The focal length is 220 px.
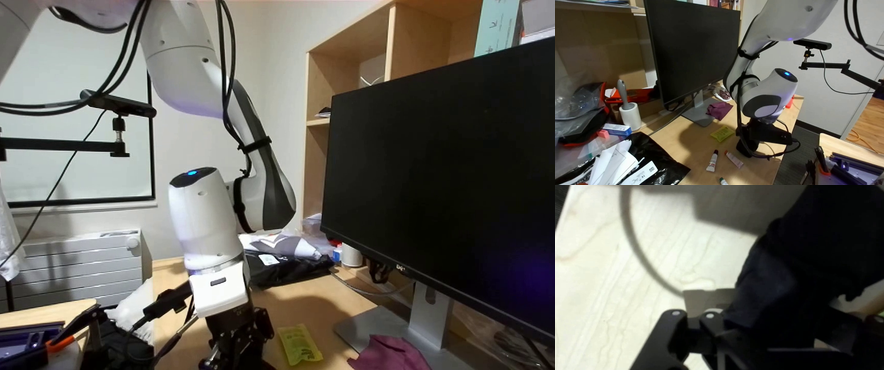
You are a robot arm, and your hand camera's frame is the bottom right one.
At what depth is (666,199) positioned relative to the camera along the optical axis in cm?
12.1

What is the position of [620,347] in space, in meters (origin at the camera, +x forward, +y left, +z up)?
(0.177, 0.077, -0.054)

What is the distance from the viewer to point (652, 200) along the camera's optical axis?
120mm

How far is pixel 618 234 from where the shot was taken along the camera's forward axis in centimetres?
12.9

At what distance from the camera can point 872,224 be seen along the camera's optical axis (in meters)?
0.107

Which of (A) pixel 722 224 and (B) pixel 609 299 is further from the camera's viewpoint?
(B) pixel 609 299

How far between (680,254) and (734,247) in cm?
3.4

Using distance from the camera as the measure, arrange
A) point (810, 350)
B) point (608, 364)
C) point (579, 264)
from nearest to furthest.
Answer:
point (810, 350) → point (579, 264) → point (608, 364)

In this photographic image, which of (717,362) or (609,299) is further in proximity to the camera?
(609,299)

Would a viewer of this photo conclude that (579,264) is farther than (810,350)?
Yes

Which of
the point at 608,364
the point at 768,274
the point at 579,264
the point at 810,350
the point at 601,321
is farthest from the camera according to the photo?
the point at 608,364

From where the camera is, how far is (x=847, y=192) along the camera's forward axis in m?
0.108

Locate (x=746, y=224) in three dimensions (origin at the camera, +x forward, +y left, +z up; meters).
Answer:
(0.131, -0.016, 0.032)

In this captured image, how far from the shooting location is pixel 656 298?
155 mm

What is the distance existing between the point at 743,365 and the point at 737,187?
9.0 centimetres

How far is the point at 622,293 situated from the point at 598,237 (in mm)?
40

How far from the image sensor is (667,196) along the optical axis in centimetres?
12.0

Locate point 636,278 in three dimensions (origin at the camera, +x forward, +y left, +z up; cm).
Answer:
(14.5, 5.3, -0.1)

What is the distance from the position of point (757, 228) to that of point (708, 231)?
0.029 meters

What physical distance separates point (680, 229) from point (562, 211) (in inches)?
2.38

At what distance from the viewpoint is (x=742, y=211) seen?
12.6 centimetres

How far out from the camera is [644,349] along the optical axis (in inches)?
3.75

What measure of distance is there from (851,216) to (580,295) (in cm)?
16.6
